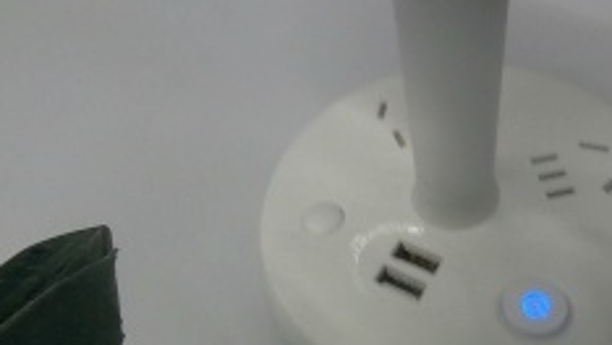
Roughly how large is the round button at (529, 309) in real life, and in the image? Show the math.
Physical span ≈ 1.5 cm
Edge pixels: (503, 309), (568, 309)
Span in the image = 568 - 503 = 65 px
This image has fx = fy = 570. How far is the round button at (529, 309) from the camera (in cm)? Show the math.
Depth = focal length × physical span / span in the image = 570 × 1.5 / 65 = 13.2 cm
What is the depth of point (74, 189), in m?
0.23
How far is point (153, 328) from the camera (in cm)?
18.8
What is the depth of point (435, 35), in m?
0.11
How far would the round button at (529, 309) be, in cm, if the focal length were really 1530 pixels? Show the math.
Depth = focal length × physical span / span in the image = 1530 × 1.5 / 65 = 35.3 cm
